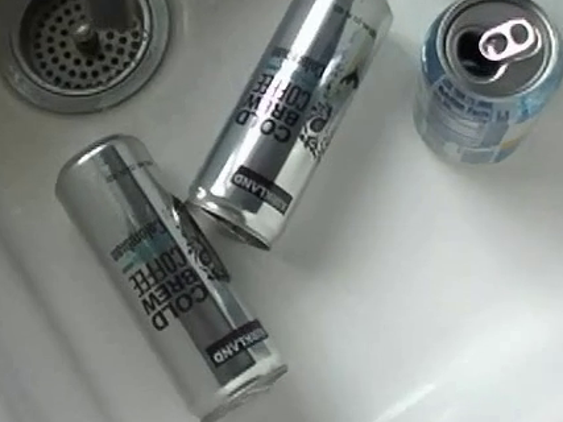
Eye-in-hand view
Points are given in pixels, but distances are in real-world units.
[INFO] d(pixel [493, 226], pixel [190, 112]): 14.4 centimeters.
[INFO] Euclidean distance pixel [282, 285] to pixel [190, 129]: 8.2 centimeters.
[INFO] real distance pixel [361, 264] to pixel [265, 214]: 5.9 centimeters.
